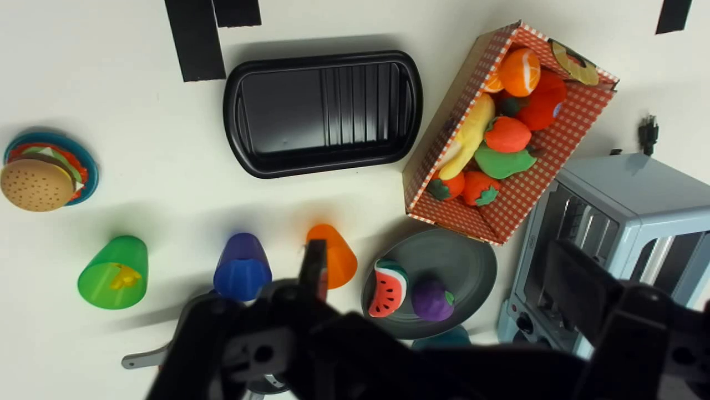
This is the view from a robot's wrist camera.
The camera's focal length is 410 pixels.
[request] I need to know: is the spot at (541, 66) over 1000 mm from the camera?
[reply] no
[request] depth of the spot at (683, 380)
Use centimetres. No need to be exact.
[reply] 12 cm
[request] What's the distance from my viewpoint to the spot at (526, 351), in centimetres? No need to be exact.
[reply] 10 cm
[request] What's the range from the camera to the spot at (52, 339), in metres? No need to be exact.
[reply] 0.63 m
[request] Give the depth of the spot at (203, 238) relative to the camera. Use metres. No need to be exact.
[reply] 0.60 m
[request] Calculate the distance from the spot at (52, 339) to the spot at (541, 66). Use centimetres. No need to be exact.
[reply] 82 cm
